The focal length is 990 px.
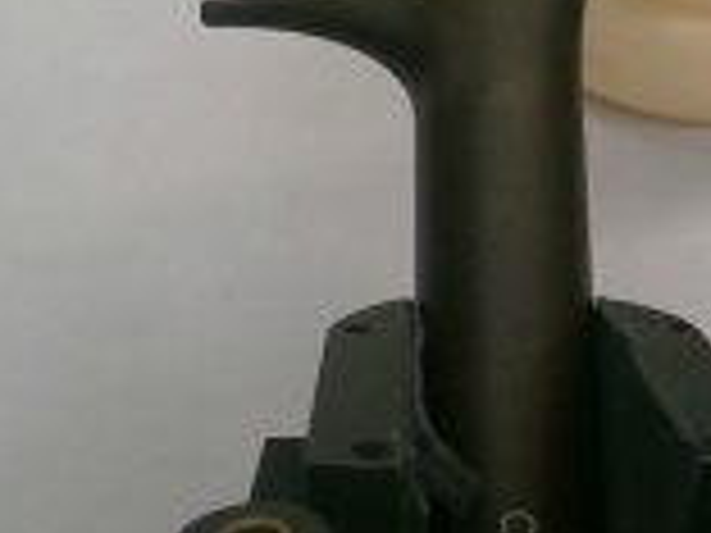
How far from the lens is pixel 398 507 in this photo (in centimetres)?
7.6

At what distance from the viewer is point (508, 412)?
97 millimetres

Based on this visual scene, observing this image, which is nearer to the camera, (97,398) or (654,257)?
(97,398)

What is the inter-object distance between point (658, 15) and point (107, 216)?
0.443 ft

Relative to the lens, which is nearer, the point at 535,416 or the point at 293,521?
the point at 293,521

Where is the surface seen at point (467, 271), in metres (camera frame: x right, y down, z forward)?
(0.012, 0.001, 0.104)

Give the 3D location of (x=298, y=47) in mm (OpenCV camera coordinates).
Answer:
(-14, -57, 268)

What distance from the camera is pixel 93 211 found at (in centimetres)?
21.8

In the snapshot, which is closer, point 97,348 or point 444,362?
point 444,362

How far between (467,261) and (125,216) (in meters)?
0.13

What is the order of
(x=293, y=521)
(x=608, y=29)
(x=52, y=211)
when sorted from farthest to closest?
(x=608, y=29) → (x=52, y=211) → (x=293, y=521)

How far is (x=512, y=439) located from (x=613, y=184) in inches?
6.14

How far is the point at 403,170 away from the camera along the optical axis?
0.777 feet

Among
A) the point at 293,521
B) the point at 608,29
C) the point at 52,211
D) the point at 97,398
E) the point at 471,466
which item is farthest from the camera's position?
the point at 608,29

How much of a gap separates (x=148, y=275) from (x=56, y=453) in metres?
0.04

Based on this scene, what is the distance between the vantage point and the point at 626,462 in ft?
0.30

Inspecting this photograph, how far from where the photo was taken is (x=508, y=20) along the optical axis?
0.366 feet

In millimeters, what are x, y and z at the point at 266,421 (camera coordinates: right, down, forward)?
(-16, 29, 184)

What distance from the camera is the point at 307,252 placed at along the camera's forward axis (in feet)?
0.71

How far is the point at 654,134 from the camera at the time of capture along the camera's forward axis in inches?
10.05

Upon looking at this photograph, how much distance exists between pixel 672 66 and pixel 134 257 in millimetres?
134

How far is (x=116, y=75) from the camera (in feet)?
0.83

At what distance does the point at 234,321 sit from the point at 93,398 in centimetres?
3.2
